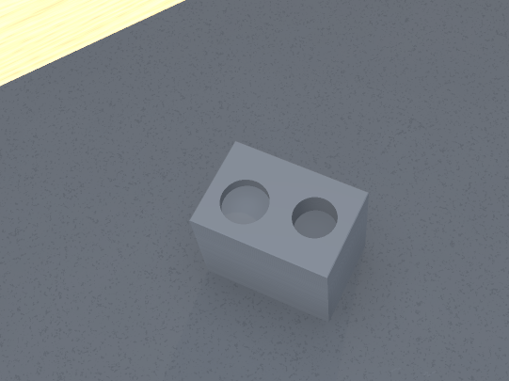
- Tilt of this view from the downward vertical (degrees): 28
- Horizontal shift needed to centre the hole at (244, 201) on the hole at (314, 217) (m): 0.04
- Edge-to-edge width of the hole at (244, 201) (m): 0.03
